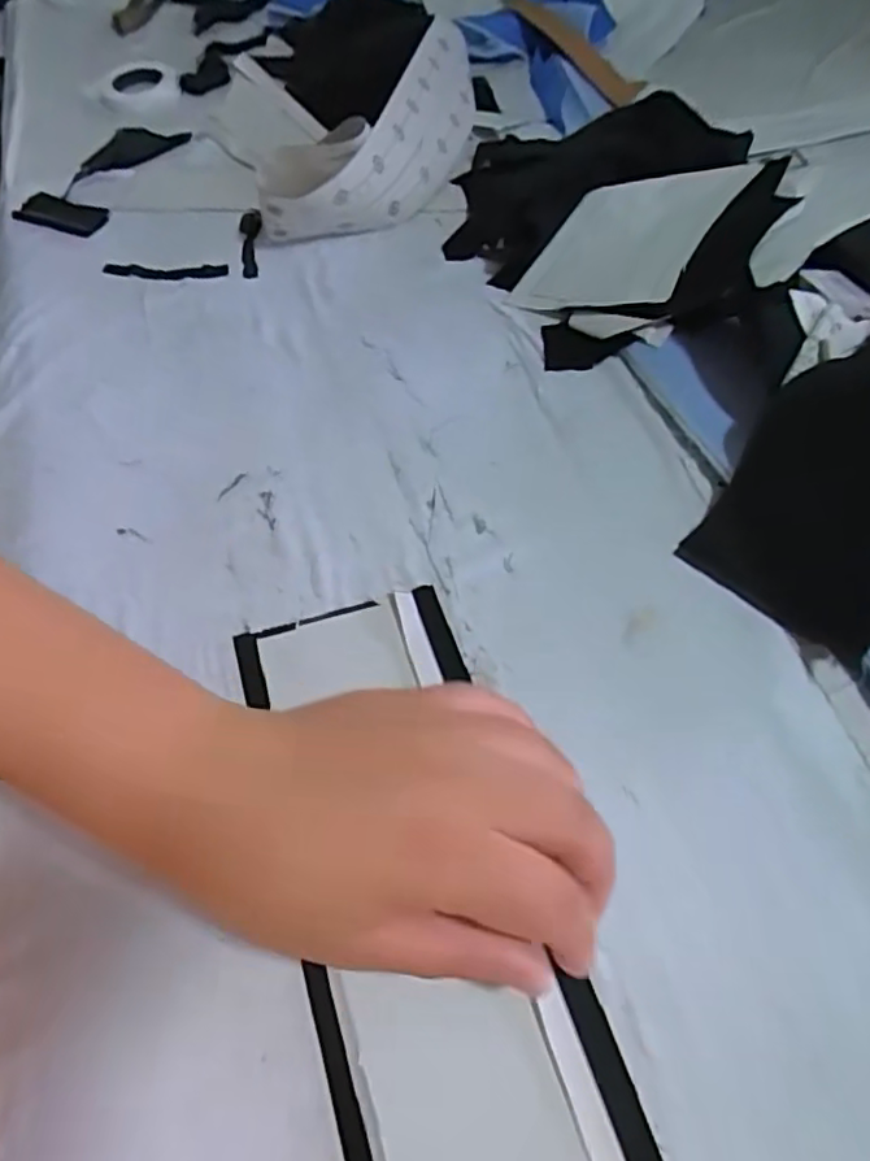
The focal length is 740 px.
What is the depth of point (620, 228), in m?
0.41
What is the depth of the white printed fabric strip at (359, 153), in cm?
49.0
